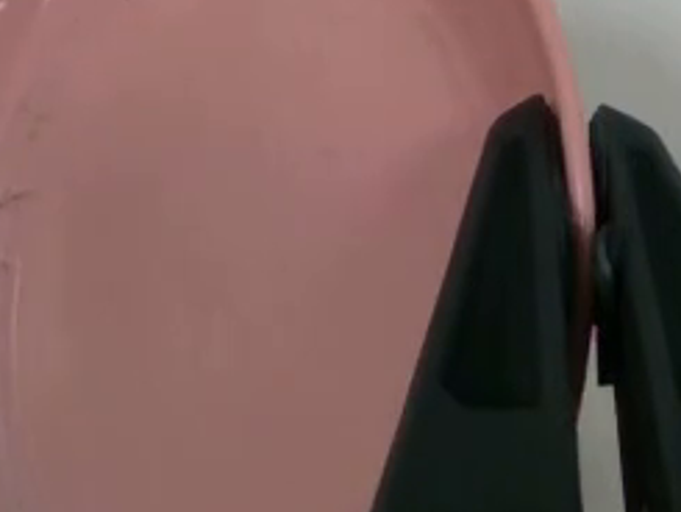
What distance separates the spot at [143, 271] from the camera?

Approx. 175 millimetres

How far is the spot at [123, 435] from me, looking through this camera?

Approx. 175 millimetres

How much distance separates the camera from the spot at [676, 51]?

Approx. 196 millimetres

